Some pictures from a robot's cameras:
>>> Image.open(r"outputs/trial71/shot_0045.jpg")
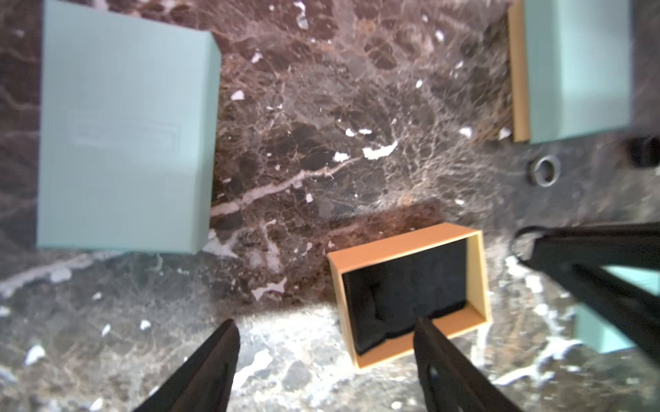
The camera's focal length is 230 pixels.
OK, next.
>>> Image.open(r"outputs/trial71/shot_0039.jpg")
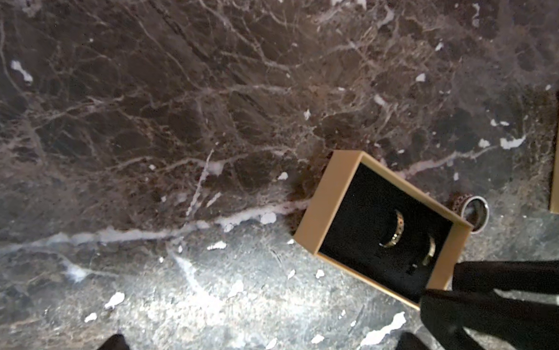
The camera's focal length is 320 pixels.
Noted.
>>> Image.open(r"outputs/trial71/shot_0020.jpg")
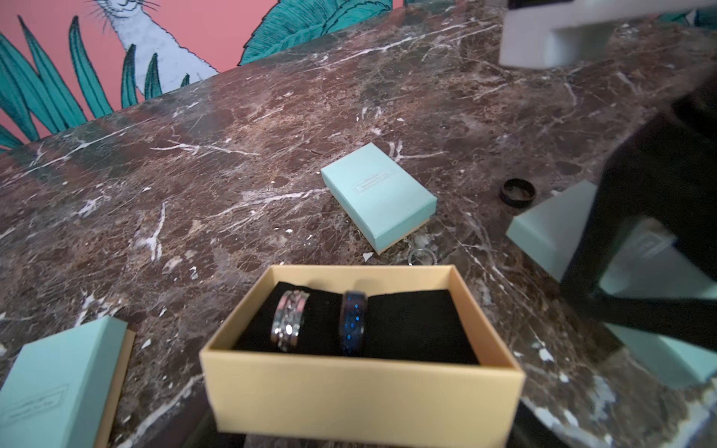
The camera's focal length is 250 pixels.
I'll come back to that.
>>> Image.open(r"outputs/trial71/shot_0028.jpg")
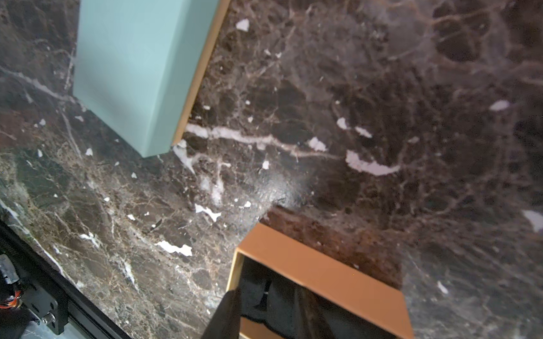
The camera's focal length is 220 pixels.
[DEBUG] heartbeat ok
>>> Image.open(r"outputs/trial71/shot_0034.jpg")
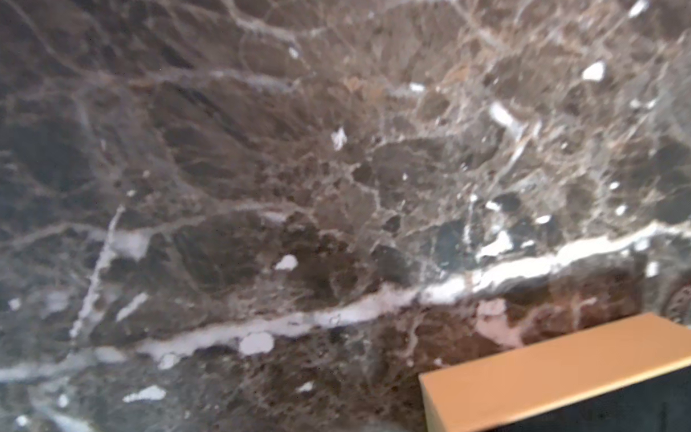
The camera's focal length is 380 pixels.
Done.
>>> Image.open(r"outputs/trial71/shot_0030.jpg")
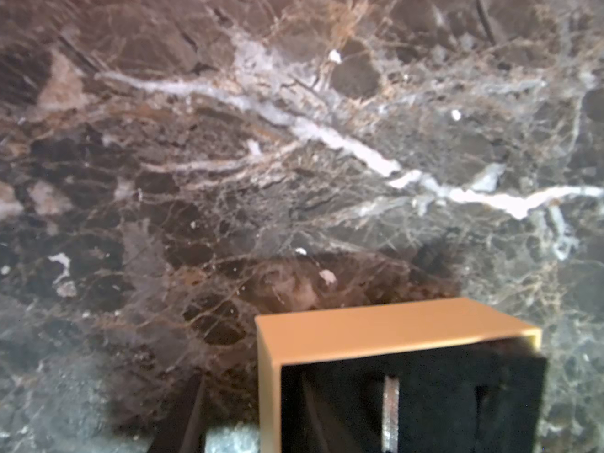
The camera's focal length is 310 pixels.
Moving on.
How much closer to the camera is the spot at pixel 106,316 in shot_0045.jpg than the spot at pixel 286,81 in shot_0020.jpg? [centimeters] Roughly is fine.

28 cm

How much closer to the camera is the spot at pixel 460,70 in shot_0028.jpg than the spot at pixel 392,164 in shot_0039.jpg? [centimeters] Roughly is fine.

10 cm

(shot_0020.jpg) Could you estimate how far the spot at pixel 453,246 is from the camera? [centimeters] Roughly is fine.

18 cm

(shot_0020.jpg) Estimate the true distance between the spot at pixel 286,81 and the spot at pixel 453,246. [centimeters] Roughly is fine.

34 cm

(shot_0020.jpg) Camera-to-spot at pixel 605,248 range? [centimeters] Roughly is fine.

9 cm

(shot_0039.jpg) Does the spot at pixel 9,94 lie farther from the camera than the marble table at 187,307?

No

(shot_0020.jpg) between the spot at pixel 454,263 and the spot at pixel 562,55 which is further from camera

The spot at pixel 454,263

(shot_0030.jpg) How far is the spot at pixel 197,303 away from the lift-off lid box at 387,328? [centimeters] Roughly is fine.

6 cm

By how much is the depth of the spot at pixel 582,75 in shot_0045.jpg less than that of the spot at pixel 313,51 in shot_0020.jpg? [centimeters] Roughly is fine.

33 cm

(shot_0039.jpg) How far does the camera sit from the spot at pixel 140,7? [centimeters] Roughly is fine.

13 cm

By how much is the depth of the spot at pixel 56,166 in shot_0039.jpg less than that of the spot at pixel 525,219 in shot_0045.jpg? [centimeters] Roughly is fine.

3 cm

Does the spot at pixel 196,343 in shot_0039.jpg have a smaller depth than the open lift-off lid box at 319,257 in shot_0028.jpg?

No

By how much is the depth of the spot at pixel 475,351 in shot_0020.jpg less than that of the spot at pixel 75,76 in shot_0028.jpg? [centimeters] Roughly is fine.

3 cm

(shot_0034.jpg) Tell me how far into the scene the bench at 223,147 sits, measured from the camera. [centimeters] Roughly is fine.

9 cm

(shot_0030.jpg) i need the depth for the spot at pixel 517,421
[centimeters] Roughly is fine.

9 cm

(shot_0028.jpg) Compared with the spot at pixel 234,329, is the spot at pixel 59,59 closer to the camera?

No

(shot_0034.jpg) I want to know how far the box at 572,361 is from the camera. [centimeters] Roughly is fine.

9 cm

